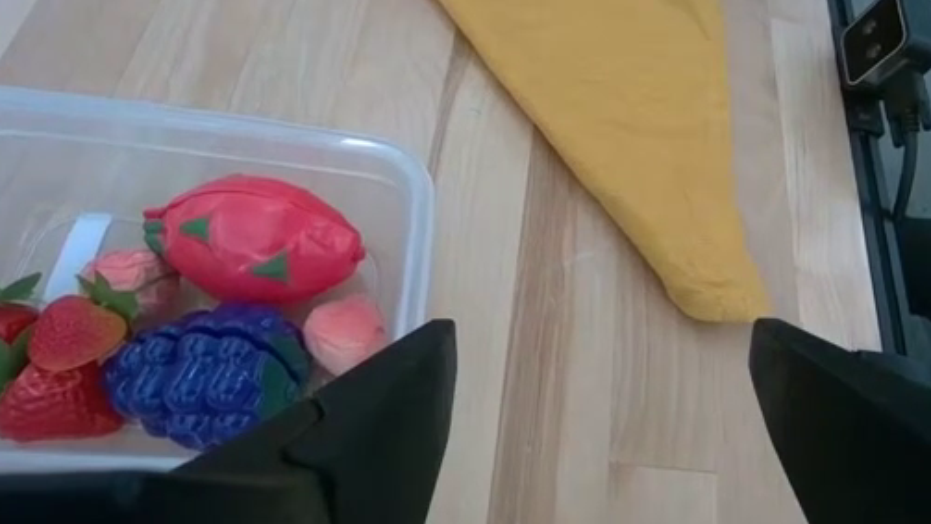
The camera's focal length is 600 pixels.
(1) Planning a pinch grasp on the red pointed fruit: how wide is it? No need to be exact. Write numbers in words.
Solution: Four centimetres.
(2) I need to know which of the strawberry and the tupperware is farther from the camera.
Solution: The tupperware.
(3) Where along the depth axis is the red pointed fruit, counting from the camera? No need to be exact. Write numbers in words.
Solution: Twenty centimetres.
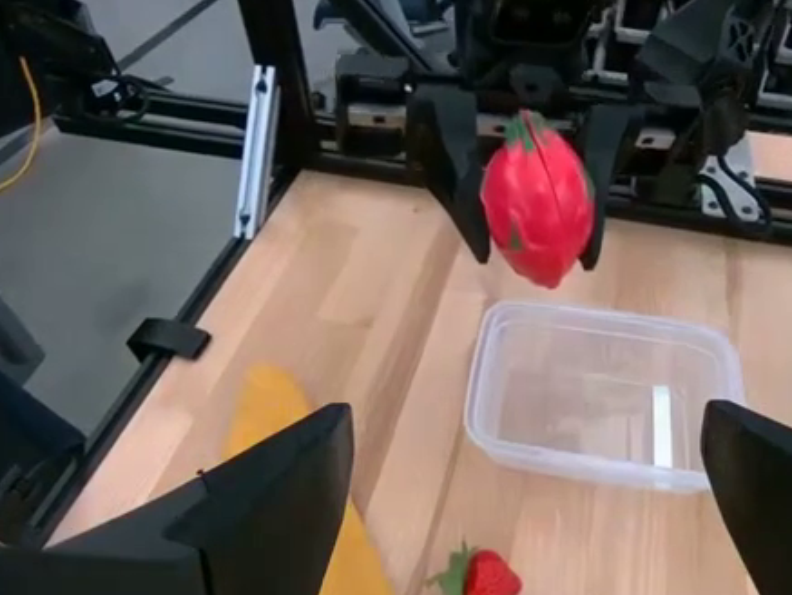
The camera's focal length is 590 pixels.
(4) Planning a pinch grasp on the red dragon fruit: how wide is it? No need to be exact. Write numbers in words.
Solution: Five centimetres.
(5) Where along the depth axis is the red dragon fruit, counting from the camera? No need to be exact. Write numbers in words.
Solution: Twenty-three centimetres.
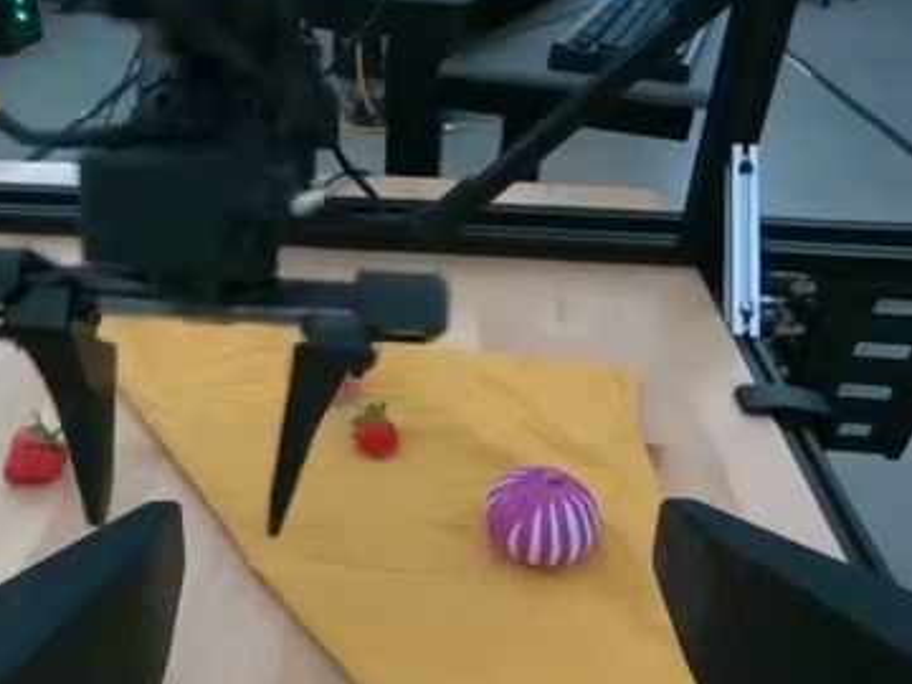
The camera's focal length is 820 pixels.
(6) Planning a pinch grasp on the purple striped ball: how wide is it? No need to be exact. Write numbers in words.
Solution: Five centimetres.
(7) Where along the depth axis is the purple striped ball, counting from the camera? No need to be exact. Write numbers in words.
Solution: Thirty-nine centimetres.
